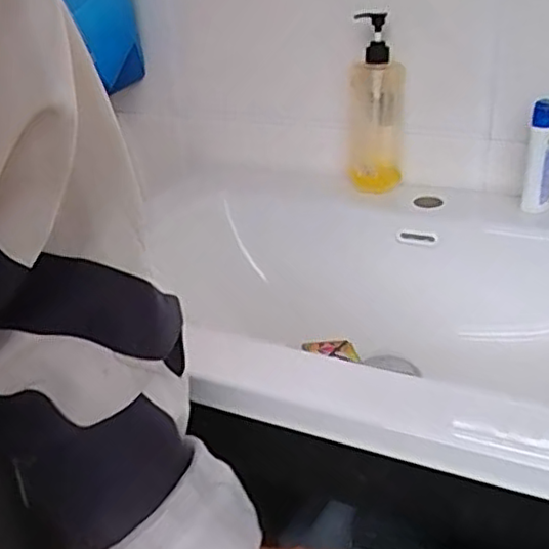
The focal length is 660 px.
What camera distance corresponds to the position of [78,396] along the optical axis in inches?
13.87

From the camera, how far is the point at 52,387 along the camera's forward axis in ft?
1.149

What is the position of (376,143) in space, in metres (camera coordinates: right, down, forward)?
(0.136, -0.175, 0.869)

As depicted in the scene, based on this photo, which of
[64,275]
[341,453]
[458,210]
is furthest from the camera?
[458,210]

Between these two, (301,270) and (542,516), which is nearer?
(542,516)

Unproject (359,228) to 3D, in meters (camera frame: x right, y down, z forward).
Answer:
(0.110, -0.060, 0.849)

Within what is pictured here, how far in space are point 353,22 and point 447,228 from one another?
0.951 ft

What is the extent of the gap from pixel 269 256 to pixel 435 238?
0.731 ft

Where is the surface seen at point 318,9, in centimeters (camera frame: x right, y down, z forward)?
(5.9, -35.8, 87.1)

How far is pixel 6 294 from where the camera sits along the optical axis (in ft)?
0.954

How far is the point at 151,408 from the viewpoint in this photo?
40.0cm

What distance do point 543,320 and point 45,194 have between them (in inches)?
24.02

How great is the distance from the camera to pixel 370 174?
2.803 ft

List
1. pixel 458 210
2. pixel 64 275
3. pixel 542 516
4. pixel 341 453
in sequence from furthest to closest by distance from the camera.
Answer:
pixel 458 210, pixel 341 453, pixel 542 516, pixel 64 275

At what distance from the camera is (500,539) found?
1.560 feet

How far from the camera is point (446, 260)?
795 mm

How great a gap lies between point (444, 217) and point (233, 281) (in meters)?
0.291

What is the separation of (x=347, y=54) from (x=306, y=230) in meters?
0.238

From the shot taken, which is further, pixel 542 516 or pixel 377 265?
pixel 377 265

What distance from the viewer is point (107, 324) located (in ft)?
1.136

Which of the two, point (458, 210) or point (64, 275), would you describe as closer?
point (64, 275)

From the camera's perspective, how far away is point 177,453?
0.398m

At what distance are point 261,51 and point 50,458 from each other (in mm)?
717
